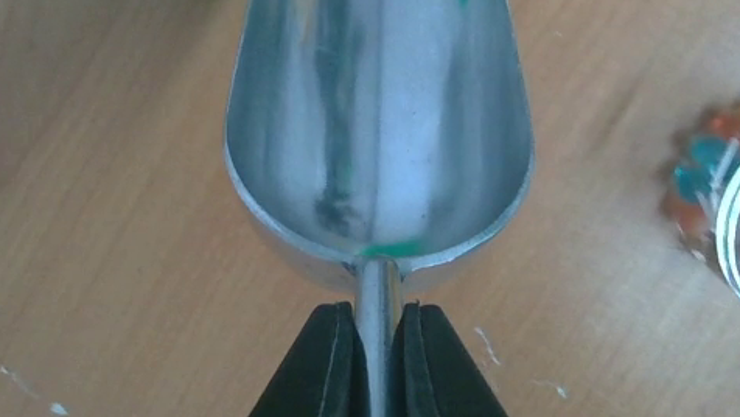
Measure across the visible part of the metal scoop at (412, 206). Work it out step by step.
True size ≈ 4.7 cm
Opposite edges: (247, 206), (516, 206)
Size in pixels = 516 - 247 = 269 px
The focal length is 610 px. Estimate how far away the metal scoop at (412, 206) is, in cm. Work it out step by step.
Distance = focal length × true size / size in pixels = 610 × 4.7 / 269 = 10.7 cm
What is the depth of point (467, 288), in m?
0.278
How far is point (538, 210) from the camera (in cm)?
27.2
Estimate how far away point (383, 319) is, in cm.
8.6
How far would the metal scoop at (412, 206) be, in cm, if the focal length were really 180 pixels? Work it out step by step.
Distance = focal length × true size / size in pixels = 180 × 4.7 / 269 = 3.1 cm
